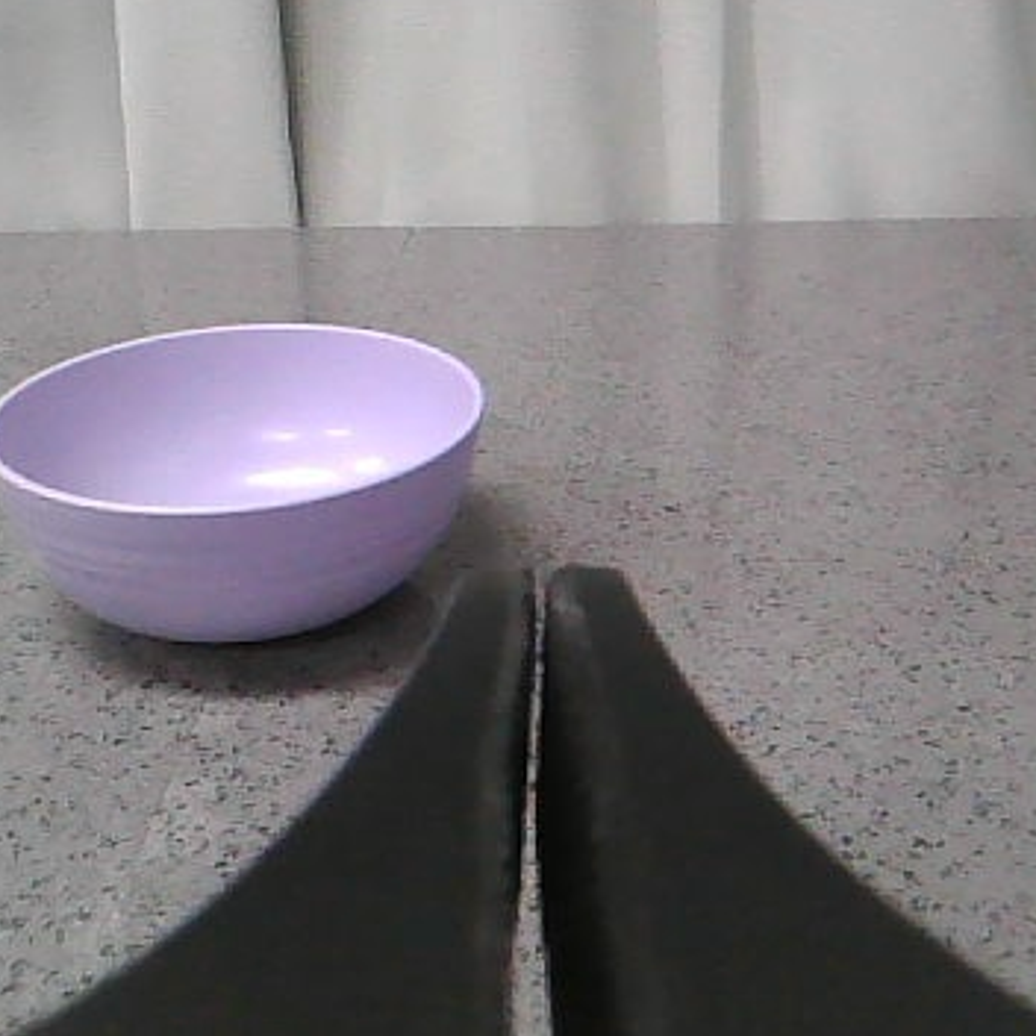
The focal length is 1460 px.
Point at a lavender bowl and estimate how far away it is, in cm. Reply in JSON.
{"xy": [245, 478], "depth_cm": 44.8}
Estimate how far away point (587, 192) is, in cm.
81.4
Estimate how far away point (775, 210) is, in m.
0.816
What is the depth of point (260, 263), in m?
0.751
